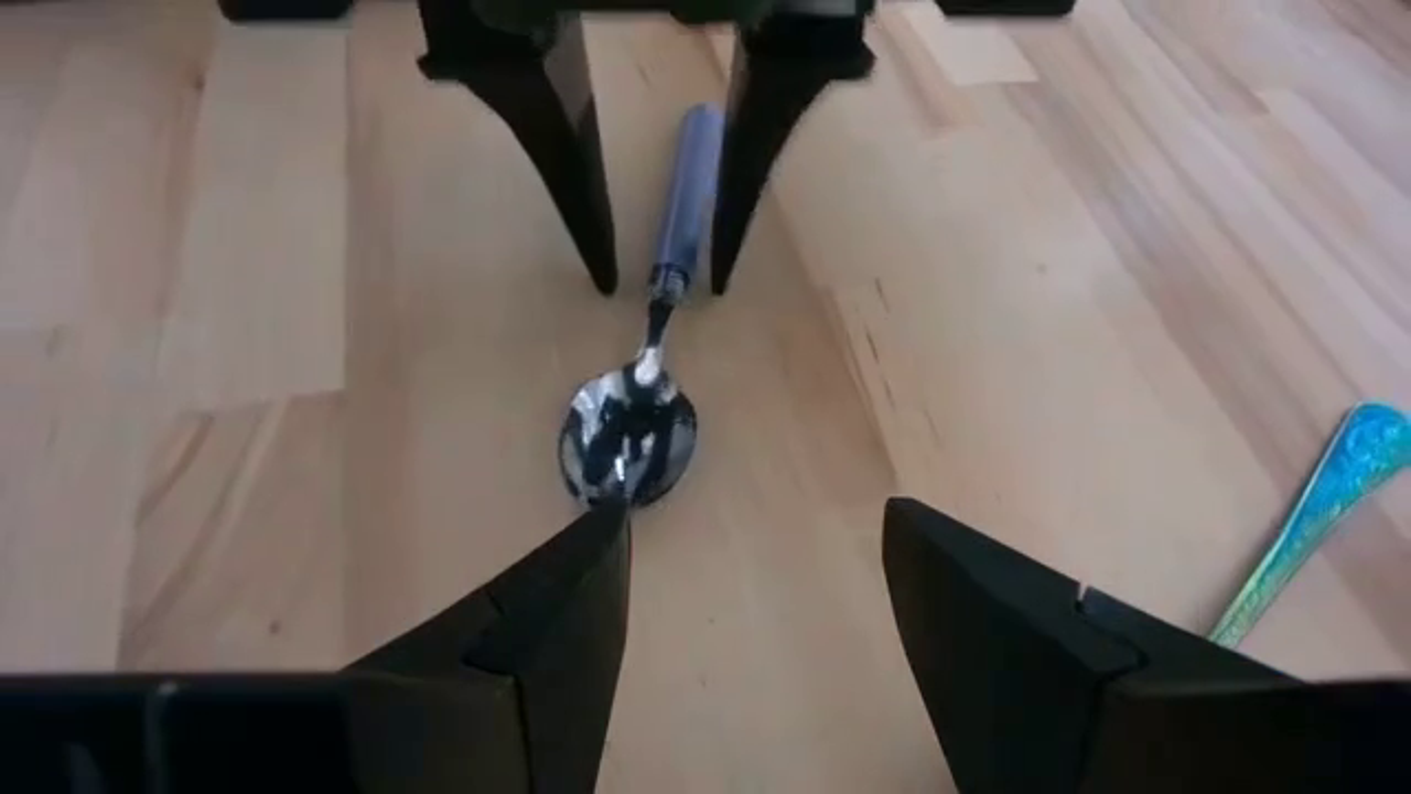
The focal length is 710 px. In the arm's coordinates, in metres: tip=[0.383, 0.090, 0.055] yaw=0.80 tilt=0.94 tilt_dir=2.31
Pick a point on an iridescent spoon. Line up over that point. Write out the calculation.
Iridescent spoon: pixel (629, 422)
Spot straight below the gripper: (722, 639)
Error right in the picture ≈ -0.025 m
Error up in the picture ≈ 0.048 m
Picture right, in the arm's axes = (cos(yaw), sin(yaw)) = (cos(0.80), sin(0.80)) = (0.697, 0.717)
Picture up, in the arm's axes = (-sin(yaw), cos(yaw)) = (-0.717, 0.697)
Move = error right × picture right + error up × picture up = -0.025 × (0.697, 0.717) + 0.048 × (-0.717, 0.697) = (-0.052, 0.016) m
Target = tip + move = (0.383, 0.090) + (-0.052, 0.016) = (0.331, 0.106) m
Distance to move = √((-0.052)² + 0.016²) = 0.054 m
Lined up already (within 0.02 m)? 0.054 ≥ 0.02, so no
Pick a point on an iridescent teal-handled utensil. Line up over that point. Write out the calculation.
Iridescent teal-handled utensil: pixel (1370, 448)
Spot straight below the gripper: (722, 639)
Error right in the picture ≈ 0.195 m
Error up in the picture ≈ 0.059 m
Picture right, in the arm's axes = (cos(yaw), sin(yaw)) = (cos(0.80), sin(0.80)) = (0.697, 0.717)
Picture up, in the arm's axes = (-sin(yaw), cos(yaw)) = (-0.717, 0.697)
Move = error right × picture right + error up × picture up = 0.195 × (0.697, 0.717) + 0.059 × (-0.717, 0.697) = (0.094, 0.181) m
Target = tip + move = (0.383, 0.090) + (0.094, 0.181) = (0.477, 0.271) m
Distance to move = √(0.094² + 0.181²) = 0.204 m
Lined up already (within 0.02 m)? 0.204 ≥ 0.02, so no
